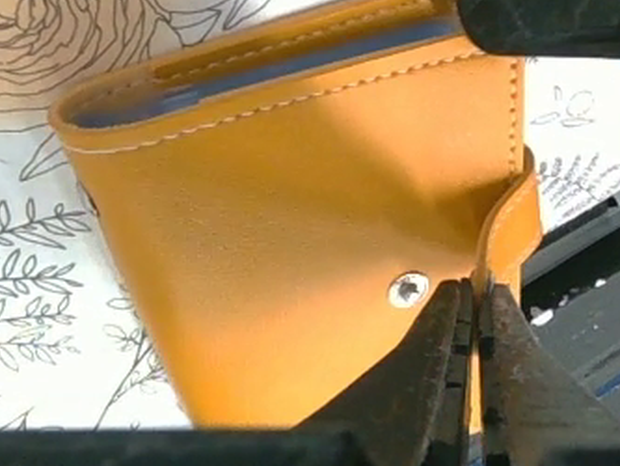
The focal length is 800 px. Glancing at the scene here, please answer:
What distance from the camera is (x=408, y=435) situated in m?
0.078

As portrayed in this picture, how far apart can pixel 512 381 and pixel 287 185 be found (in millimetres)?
60

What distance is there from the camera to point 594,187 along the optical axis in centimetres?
20.0

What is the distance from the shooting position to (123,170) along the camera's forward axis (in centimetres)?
13.0

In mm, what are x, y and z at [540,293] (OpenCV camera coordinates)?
(67, 18, 227)

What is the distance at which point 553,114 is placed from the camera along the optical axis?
0.579 ft

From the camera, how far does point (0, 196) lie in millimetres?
144

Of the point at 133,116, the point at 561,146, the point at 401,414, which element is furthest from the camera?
the point at 561,146

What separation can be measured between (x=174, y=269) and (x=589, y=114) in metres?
0.102

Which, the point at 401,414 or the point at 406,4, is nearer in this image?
the point at 401,414

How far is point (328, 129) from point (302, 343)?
0.045 metres

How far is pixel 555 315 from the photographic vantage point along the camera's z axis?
232mm

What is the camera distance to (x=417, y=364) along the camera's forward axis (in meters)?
0.100

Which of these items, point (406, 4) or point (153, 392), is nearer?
point (406, 4)

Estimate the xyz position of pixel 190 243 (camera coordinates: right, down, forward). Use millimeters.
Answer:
(-19, 2, 140)

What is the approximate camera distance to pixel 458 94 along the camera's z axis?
0.138 m

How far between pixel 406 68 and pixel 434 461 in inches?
3.16

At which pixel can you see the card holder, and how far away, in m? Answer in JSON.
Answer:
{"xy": [287, 207], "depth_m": 0.142}
